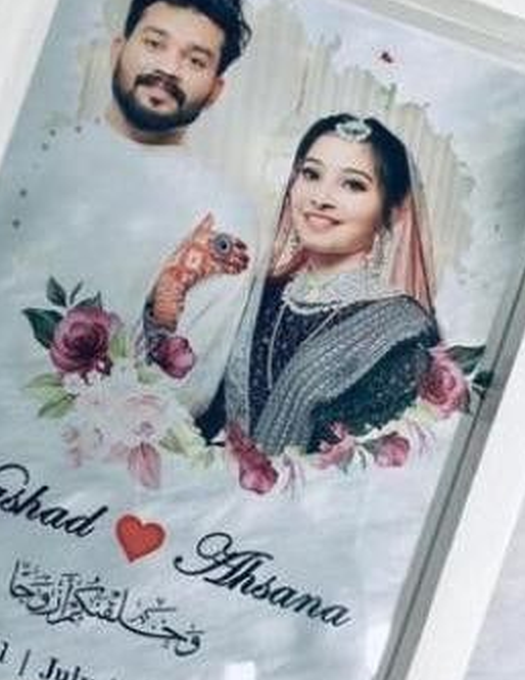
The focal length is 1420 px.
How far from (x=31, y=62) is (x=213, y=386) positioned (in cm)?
15

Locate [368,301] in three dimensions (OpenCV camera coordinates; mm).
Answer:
(43, -16, 571)

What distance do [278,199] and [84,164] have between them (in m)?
0.08

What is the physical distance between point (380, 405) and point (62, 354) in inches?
5.1

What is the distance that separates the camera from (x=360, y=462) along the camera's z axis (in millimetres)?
576

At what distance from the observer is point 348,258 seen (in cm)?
57

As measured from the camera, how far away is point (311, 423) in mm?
574

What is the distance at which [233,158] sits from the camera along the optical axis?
22.4 inches

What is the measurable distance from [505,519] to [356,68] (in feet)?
0.62

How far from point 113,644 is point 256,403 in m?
0.11

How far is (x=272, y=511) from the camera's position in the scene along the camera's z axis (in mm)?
578

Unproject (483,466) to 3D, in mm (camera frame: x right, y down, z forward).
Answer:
(85, 49, 551)

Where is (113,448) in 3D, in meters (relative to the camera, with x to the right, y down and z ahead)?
(-0.06, 0.04, 0.57)

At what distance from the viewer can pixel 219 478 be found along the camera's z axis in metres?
0.57

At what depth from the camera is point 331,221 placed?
0.57 metres

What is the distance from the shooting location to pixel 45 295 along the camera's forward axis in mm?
567

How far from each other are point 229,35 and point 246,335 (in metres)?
0.12

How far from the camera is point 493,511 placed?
551 millimetres
